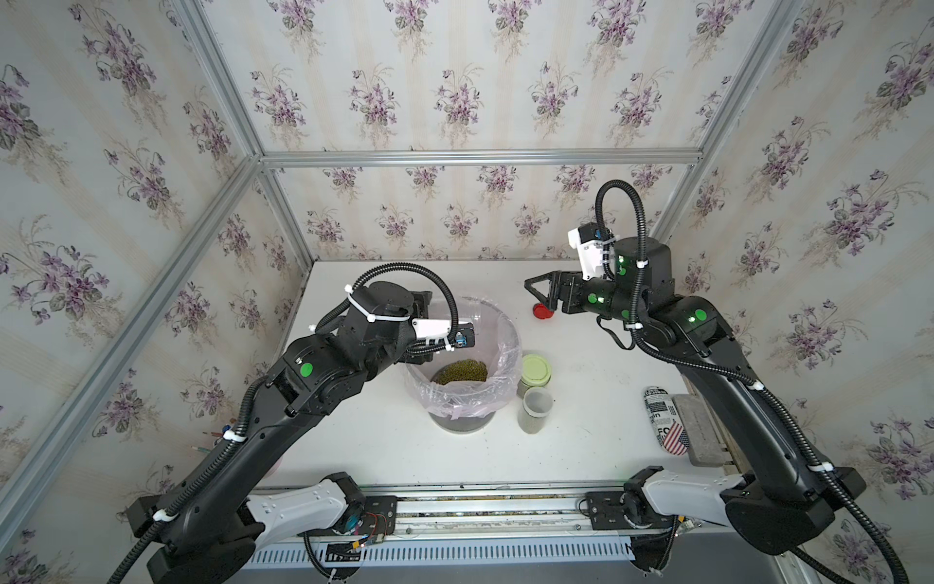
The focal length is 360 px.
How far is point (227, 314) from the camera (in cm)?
86.9
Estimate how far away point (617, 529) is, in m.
0.729
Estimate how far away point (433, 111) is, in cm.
91.1
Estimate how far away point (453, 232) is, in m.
1.200
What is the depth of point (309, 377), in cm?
38.2
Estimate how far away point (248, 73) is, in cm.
81.6
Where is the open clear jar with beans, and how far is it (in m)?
(531, 417), 0.786 m
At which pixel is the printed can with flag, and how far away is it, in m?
(664, 417), 0.852 m
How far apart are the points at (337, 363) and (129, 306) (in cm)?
48.2
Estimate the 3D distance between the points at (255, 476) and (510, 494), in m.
0.561
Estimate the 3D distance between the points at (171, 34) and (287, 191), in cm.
41.5
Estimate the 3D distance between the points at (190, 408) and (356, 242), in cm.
65.9
